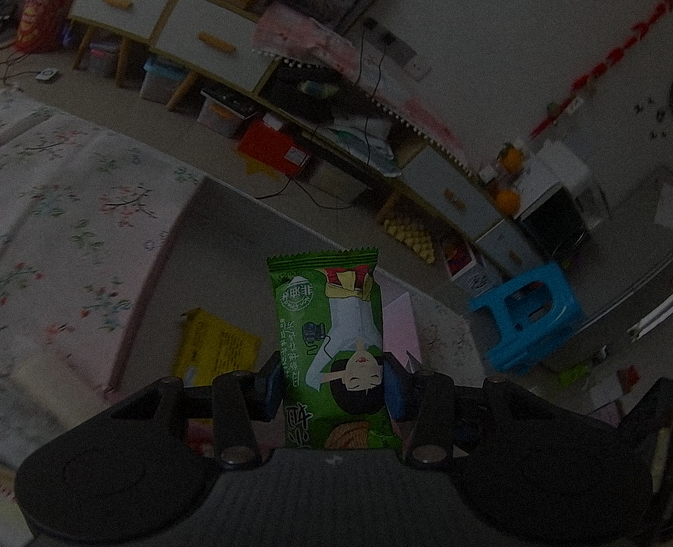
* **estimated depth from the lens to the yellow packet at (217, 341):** 20cm
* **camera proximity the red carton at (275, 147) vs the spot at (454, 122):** the red carton at (275, 147)
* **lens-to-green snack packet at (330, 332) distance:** 13cm
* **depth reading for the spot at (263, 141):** 97cm
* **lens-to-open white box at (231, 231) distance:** 30cm
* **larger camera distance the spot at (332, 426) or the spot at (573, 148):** the spot at (573, 148)
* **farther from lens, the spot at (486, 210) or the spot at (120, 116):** the spot at (486, 210)
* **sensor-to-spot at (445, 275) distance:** 143cm
